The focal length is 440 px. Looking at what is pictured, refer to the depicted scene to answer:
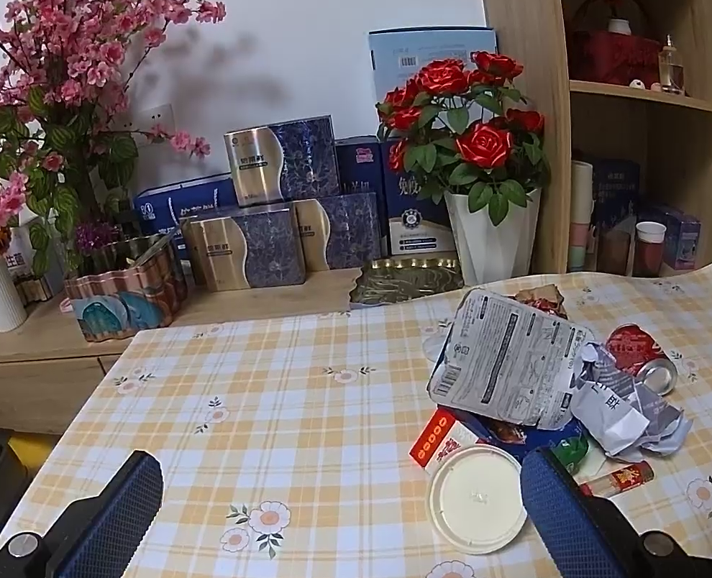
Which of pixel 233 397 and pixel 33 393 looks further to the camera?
pixel 33 393

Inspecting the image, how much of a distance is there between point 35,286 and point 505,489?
127.3 centimetres

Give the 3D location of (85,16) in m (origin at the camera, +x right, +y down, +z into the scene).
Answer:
(-0.530, -0.566, 0.645)

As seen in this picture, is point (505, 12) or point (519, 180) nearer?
point (519, 180)

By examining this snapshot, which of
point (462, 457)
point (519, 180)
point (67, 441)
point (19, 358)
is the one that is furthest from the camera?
point (19, 358)

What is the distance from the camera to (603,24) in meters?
0.755

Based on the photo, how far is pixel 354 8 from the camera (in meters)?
0.863

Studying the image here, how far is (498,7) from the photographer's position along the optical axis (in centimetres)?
76.2

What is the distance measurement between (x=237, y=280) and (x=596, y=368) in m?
0.736

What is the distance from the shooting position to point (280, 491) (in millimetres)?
390

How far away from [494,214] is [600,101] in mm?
594

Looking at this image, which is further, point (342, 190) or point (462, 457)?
point (342, 190)

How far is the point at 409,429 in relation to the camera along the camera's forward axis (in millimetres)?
454

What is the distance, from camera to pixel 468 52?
82.3 cm

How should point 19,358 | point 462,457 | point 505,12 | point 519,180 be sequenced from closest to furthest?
1. point 462,457
2. point 519,180
3. point 505,12
4. point 19,358

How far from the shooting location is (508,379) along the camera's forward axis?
38.1 centimetres

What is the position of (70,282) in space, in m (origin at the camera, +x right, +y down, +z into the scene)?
(-0.555, -0.022, 0.735)

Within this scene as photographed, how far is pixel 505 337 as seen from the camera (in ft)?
1.225

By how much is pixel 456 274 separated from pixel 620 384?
0.533m

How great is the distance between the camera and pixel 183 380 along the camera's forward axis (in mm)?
578

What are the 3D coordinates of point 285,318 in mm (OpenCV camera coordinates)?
(-114, 47, 717)

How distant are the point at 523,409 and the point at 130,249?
0.873m

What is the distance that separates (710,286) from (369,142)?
76.3 cm
